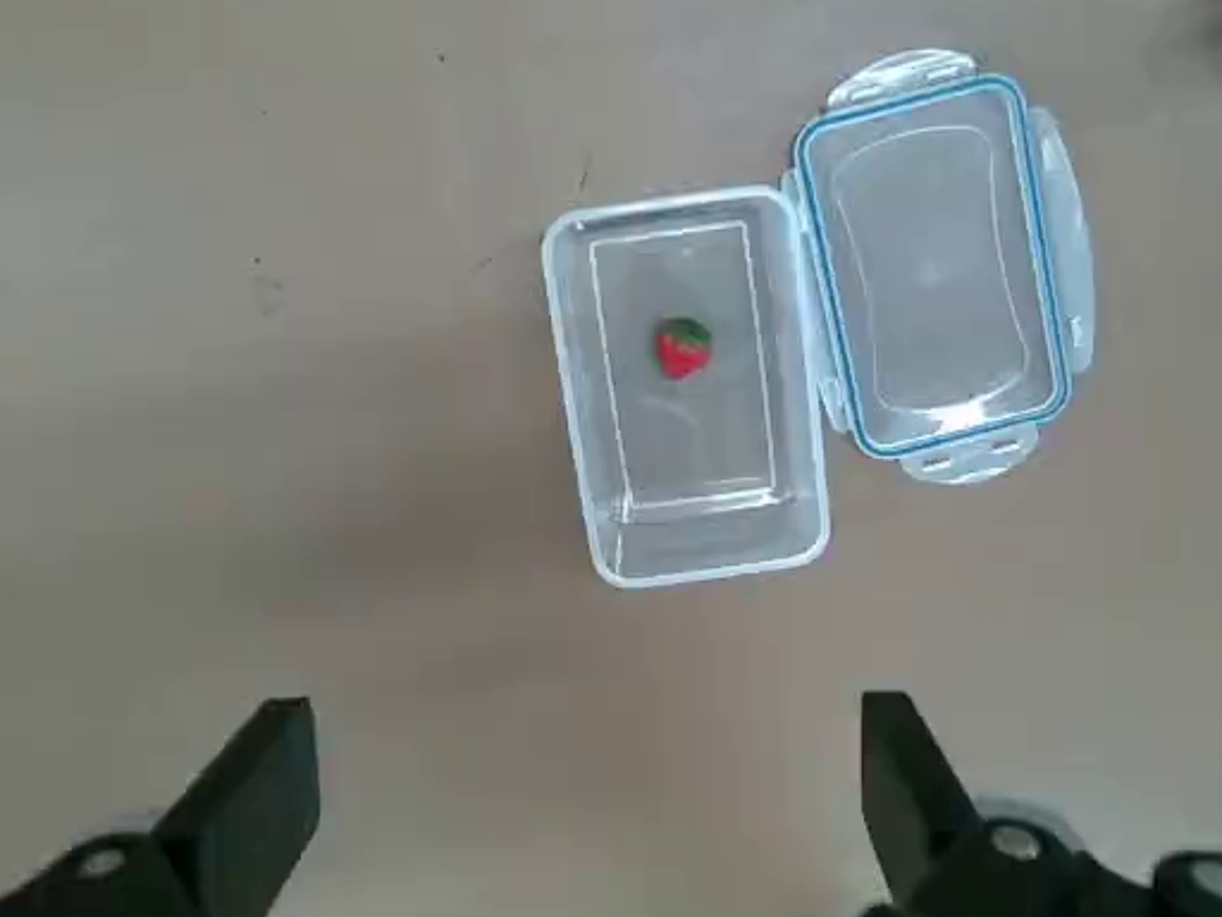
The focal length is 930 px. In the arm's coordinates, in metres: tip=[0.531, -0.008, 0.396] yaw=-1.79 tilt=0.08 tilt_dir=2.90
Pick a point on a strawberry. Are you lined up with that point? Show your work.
Strawberry: at (683, 347)
Where the gripper would land: (635, 339)
Gap right in the picture ≈ 0.027 m
Gap up in the picture ≈ -0.003 m
Picture right, in the arm's axes = (cos(yaw), sin(yaw)) = (cos(-1.79), sin(-1.79)) = (-0.217, -0.976)
Picture up, in the arm's axes = (-sin(yaw), cos(yaw)) = (0.976, -0.217)
Move = gap right × picture right + gap up × picture up = 0.027 × (-0.217, -0.976) + (-0.003) × (0.976, -0.217) = (-0.009, -0.026) m
Target = tip + move = (0.531, -0.008) + (-0.009, -0.026) = (0.522, -0.034) m
Length of the move = √((-0.009)² + (-0.026)²) = 0.028 m
Lined up (within 0.02 m)? 0.028 ≥ 0.02, so no
